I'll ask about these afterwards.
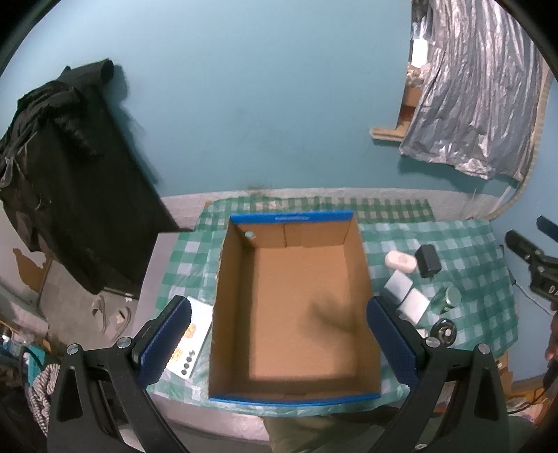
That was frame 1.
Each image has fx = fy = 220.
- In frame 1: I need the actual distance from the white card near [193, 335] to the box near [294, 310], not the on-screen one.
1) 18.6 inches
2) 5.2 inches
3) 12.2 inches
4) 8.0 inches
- 4
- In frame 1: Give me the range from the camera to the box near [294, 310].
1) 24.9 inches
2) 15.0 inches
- 2
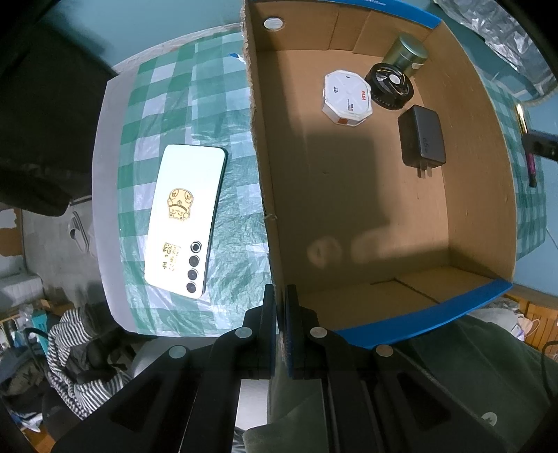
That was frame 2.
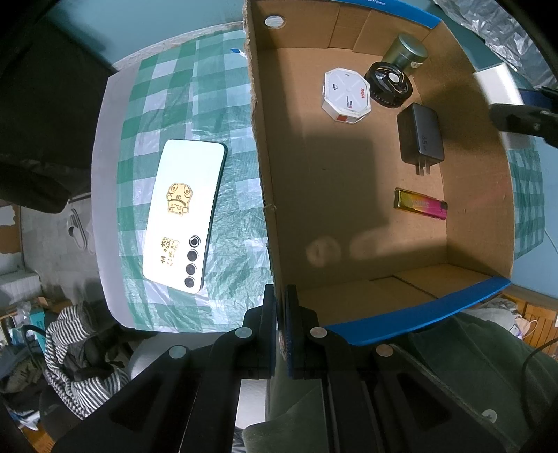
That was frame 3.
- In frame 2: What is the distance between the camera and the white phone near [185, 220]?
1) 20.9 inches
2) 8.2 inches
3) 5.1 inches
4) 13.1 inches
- 2
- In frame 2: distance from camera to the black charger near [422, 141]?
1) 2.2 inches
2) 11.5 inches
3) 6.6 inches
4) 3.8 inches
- 3
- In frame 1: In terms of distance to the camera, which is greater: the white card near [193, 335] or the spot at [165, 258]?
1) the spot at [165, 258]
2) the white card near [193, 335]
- 1
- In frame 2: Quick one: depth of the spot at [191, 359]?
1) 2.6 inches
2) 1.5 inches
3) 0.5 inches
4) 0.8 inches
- 1
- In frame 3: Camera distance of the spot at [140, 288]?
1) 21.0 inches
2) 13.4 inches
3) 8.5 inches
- 3
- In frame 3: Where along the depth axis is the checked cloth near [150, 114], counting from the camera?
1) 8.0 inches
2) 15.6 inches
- 1
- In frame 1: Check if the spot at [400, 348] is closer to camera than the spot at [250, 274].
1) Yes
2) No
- 1
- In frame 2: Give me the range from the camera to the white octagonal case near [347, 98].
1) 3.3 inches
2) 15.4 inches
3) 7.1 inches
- 3
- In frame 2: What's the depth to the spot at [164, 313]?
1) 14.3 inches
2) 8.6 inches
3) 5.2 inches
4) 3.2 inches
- 2
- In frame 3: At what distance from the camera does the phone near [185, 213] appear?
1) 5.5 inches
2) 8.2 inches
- 2
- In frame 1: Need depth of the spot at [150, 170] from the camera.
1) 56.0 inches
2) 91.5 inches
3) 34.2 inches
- 3
